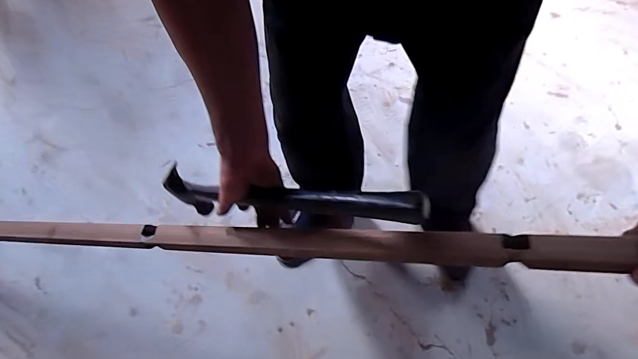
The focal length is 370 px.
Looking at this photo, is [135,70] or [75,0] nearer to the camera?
[135,70]

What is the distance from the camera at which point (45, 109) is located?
1.29 m

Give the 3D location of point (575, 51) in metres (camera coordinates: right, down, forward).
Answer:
(0.895, -0.446, 1.310)

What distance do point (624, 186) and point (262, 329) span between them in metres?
1.08

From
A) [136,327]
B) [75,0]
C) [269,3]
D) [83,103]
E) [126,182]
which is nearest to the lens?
[269,3]

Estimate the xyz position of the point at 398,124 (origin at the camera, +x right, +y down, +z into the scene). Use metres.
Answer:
(0.257, -0.178, 1.209)

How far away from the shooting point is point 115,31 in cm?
147.8

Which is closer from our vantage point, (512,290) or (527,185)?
(512,290)

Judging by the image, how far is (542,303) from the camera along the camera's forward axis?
916 mm

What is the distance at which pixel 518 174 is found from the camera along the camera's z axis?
3.686 ft

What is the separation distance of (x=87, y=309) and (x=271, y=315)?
0.46 m

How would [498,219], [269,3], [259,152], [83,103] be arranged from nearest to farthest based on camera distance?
[259,152], [269,3], [498,219], [83,103]

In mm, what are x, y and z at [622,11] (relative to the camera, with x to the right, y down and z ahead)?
(1161, -644, 1435)

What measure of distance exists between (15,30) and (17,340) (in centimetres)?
123.9

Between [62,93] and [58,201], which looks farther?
[62,93]

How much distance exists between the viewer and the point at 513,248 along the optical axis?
17.11 inches

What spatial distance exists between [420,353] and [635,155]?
881 mm

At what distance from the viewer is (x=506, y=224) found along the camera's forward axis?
3.420 feet

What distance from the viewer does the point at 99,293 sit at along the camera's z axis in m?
0.96

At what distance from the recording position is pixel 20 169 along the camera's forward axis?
115.9 centimetres

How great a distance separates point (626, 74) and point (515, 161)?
1.832 ft

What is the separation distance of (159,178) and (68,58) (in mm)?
660

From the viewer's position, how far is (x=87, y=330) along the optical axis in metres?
0.92
